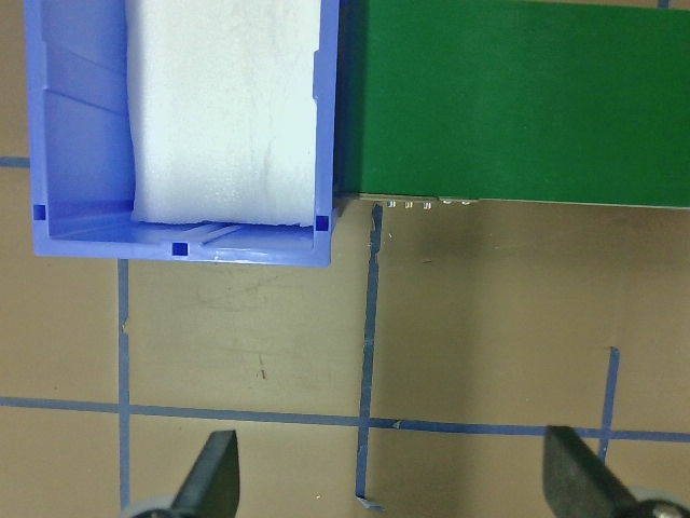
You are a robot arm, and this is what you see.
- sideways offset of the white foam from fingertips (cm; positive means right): -12.1
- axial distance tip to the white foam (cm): 28.1
